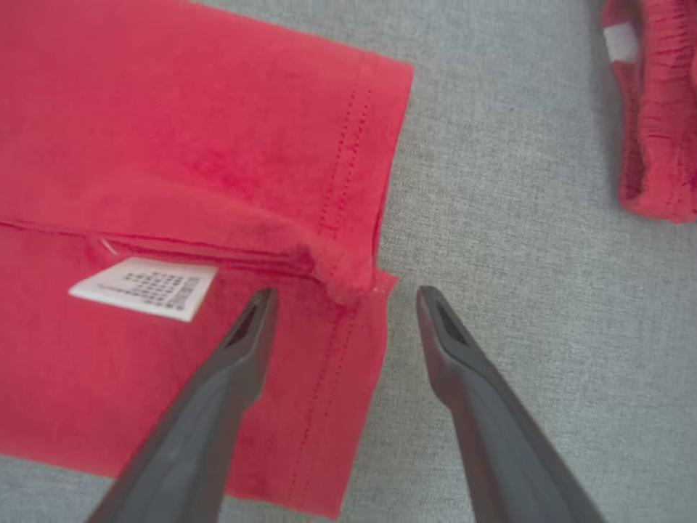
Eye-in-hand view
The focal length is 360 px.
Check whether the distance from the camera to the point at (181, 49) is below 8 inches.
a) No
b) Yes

b

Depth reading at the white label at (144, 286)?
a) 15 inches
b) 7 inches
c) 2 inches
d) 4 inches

d

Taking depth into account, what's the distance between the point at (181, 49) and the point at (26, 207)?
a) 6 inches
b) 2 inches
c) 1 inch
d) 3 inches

d

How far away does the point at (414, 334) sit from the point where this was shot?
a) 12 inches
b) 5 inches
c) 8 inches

b

